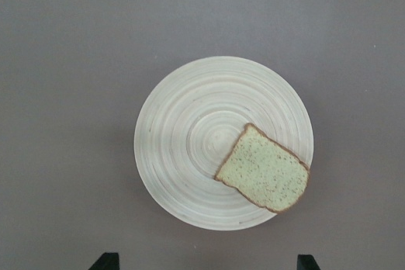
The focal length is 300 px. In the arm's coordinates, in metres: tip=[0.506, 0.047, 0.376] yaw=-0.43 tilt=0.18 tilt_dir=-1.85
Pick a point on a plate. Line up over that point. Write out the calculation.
Plate: pixel (181, 150)
Spot straight below the gripper: (216, 125)
Error right in the picture: about -0.064 m
Error up in the picture: about -0.041 m
Picture right, in the arm's axes = (cos(yaw), sin(yaw)) = (cos(-0.43), sin(-0.43)) = (0.909, -0.417)
Picture up, in the arm's axes = (-sin(yaw), cos(yaw)) = (0.417, 0.909)
Move = error right * picture right + error up * picture up = -0.064 * (0.909, -0.417) + (-0.041) * (0.417, 0.909) = (-0.075, -0.011) m
Target = tip + move = (0.506, 0.047) + (-0.075, -0.011) = (0.431, 0.036) m
Length of the move = sqrt((-0.075)^2 + (-0.011)^2) = 0.076 m
Lined up before moving (within 0.02 m)? 0.076 >= 0.02, so no
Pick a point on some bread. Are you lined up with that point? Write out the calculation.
Bread: pixel (261, 169)
Spot straight below the gripper: (216, 125)
Error right in the picture: about 0.075 m
Error up in the picture: about -0.069 m
Picture right, in the arm's axes = (cos(yaw), sin(yaw)) = (cos(-0.43), sin(-0.43)) = (0.909, -0.417)
Picture up, in the arm's axes = (-sin(yaw), cos(yaw)) = (0.417, 0.909)
Move = error right * picture right + error up * picture up = 0.075 * (0.909, -0.417) + (-0.069) * (0.417, 0.909) = (0.039, -0.094) m
Target = tip + move = (0.506, 0.047) + (0.039, -0.094) = (0.545, -0.047) m
Length of the move = sqrt(0.039^2 + (-0.094)^2) = 0.102 m
Lined up (within 0.02 m)? 0.102 >= 0.02, so no
